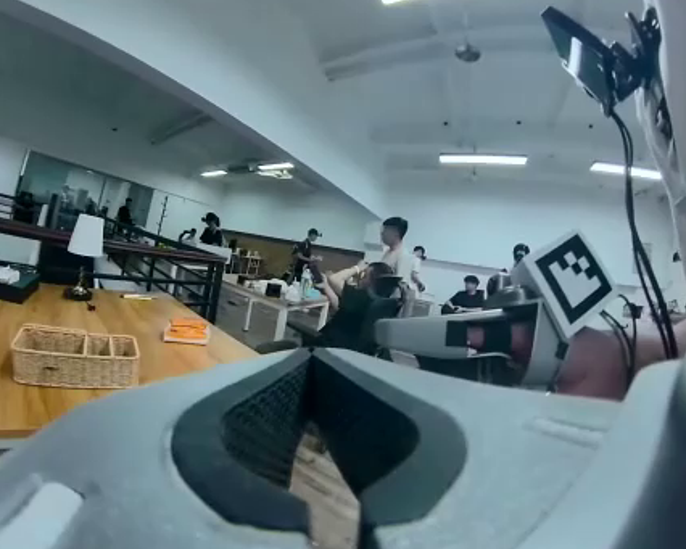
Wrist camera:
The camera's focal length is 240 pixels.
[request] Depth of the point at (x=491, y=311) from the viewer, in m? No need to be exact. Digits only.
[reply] 0.17
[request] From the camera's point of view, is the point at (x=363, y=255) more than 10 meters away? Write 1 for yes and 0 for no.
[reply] 0
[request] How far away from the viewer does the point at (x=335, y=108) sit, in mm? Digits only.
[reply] 2881
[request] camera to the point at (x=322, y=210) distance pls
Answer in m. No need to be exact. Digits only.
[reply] 5.48
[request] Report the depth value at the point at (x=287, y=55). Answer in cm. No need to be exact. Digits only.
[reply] 190
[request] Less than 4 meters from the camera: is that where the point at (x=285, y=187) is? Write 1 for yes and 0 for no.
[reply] 0
